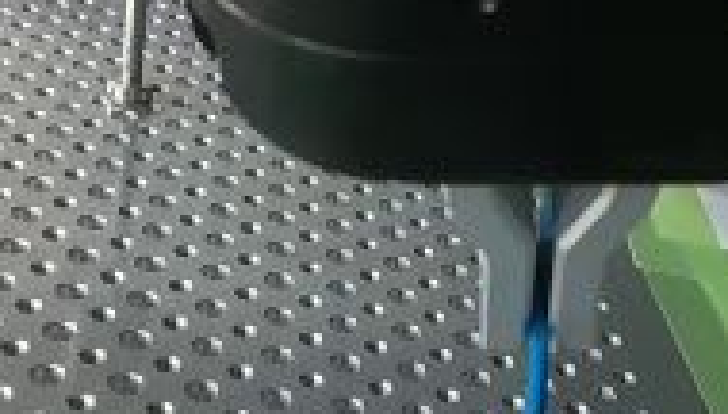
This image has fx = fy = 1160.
Estimate the distance that separates the surface at (x=442, y=373) and the surface at (x=227, y=193).
(a) 11.5 centimetres
(b) 7.6 centimetres
Answer:
(a)
Estimate the distance that separates the surface at (x=385, y=354) and the surface at (x=105, y=132).
(a) 30.6 centimetres
(b) 61.0 centimetres
(c) 15.3 centimetres
(d) 7.7 centimetres
Answer:
(c)
Estimate the distance that separates the surface at (x=44, y=40) and the surface at (x=423, y=320).
(a) 3.1 centimetres
(b) 11.7 centimetres
(c) 6.0 centimetres
(d) 22.8 centimetres
Answer:
(d)
Which is nearest the camera out of the surface at (x=385, y=354) and the surface at (x=155, y=147)?
(a) the surface at (x=385, y=354)
(b) the surface at (x=155, y=147)
Answer:
(a)
